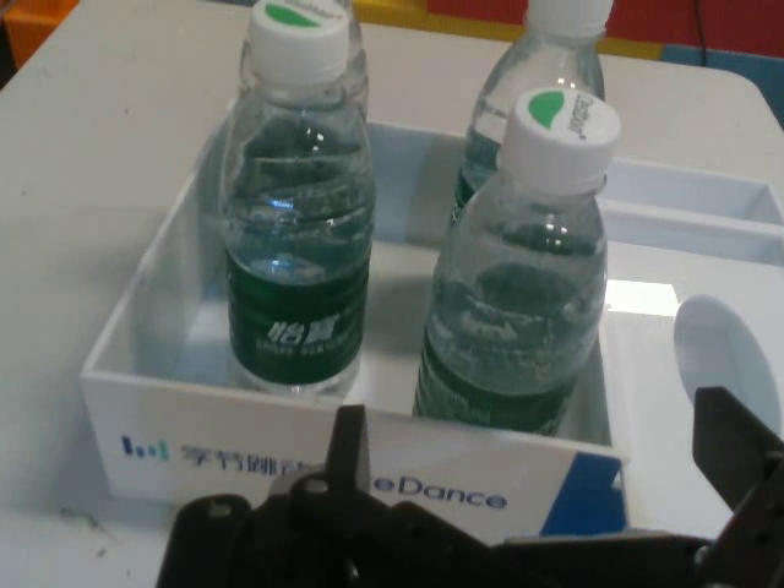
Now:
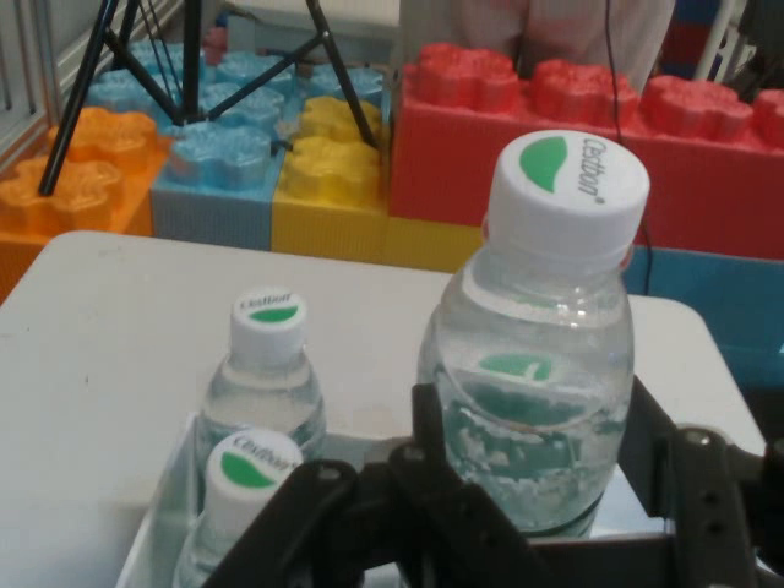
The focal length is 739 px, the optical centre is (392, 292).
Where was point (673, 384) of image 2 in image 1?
[724, 140]
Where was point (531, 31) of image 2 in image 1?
out of view
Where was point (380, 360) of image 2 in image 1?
[420, 111]
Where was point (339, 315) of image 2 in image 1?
[378, 72]
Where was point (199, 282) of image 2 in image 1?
[233, 38]
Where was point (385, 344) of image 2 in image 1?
[425, 98]
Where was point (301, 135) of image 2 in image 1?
out of view
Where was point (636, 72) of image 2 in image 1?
out of view
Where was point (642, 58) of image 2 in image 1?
out of view
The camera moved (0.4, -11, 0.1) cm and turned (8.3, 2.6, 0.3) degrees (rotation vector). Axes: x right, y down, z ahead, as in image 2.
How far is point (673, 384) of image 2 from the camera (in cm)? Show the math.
Same point in image 1: (724, 140)
Lens distortion: small
Without the rotation = (724, 140) rotated by (-8.3, -2.6, -0.3) degrees = (678, 249)
Shift in y = 249 − 384 = -135 px
Pixels from centre = 249 − 292 = -43 px
Depth = (focal length × move down − pixels from centre × move ahead) ÷ shift = (739 × (-11) − (-43) × 0.1) ÷ (-135) = (-8129 − (-4.3)) ÷ (-135) = -8124.7 ÷ (-135) = 60.2 cm
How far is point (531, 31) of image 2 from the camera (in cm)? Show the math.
Same point in image 1: out of view, so can't triangulate
Depth ≈ 99.9 cm
